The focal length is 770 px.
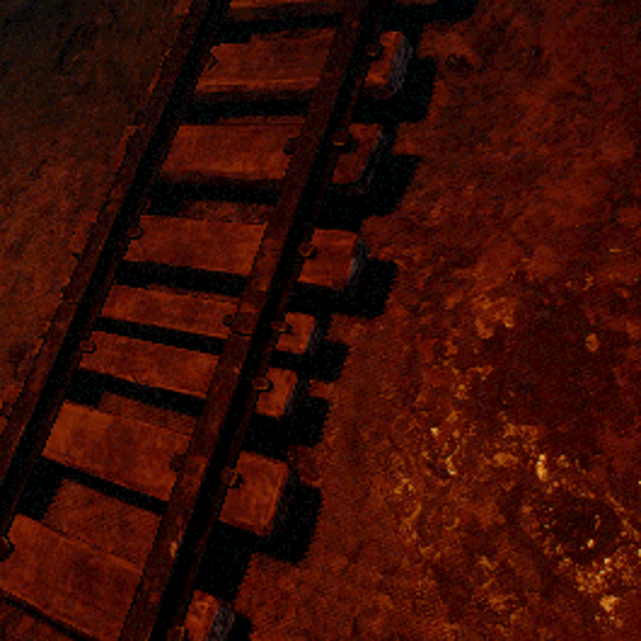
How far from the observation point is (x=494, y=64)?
302 centimetres

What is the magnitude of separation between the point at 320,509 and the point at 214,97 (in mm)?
1661

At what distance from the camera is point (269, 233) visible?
8.21 ft

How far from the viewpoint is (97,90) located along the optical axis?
12.4 feet

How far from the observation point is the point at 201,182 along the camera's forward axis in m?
2.90

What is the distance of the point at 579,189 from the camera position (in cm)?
261

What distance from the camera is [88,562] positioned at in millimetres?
2323

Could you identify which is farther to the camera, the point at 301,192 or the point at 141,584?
the point at 301,192

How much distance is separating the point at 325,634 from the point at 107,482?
893mm

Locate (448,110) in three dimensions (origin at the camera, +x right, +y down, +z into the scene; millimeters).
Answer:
(450, -793, 2999)

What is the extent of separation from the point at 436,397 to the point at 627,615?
2.27 ft

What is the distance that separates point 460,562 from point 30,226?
2.28 metres

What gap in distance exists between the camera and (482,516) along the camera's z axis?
7.45ft

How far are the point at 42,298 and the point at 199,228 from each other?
2.97 ft

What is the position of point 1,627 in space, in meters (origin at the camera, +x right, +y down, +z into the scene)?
(-1.04, 1.00, 2.43)

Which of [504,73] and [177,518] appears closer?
[177,518]

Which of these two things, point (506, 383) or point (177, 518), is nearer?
point (177, 518)

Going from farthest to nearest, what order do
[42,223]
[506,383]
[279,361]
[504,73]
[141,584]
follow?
[42,223] > [504,73] > [279,361] > [506,383] > [141,584]

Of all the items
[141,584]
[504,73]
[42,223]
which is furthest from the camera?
[42,223]

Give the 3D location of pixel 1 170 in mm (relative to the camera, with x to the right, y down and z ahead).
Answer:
(-1600, -754, 3608)

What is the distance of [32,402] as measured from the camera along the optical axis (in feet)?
8.31

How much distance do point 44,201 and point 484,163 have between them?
193cm

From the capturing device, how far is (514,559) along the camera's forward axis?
2.21 meters
